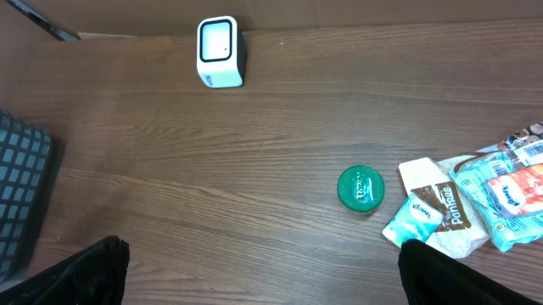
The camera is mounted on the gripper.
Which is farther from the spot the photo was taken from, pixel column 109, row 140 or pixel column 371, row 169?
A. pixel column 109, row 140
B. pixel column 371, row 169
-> A
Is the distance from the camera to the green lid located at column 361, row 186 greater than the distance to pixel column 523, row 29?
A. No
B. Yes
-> A
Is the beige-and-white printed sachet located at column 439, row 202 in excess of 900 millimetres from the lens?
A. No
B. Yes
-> A
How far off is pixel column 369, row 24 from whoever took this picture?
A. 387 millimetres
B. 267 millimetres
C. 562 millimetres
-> C
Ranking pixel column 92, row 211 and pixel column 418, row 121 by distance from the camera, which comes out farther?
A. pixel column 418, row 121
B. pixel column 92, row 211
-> B
